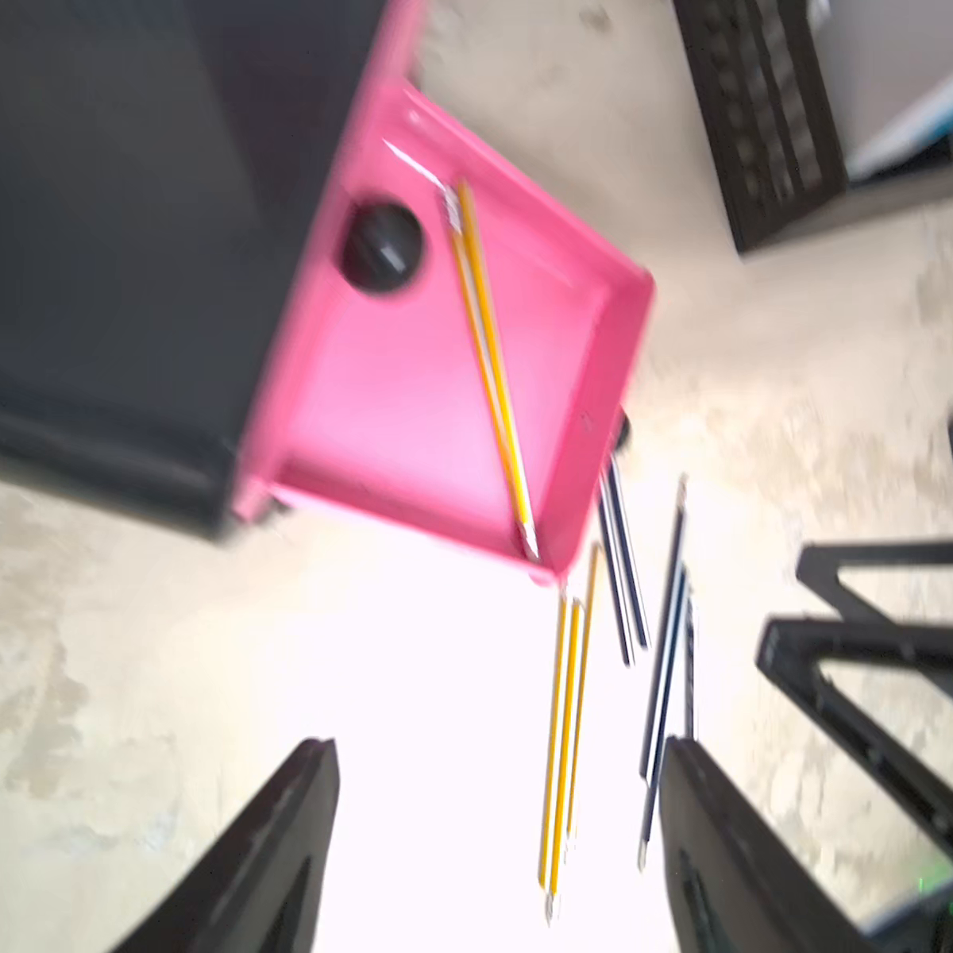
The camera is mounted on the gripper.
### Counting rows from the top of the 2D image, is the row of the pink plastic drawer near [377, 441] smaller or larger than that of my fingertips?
smaller

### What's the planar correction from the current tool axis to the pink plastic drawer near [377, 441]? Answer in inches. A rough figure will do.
left 3 in / down 1 in

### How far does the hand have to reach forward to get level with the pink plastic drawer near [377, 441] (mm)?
184 mm

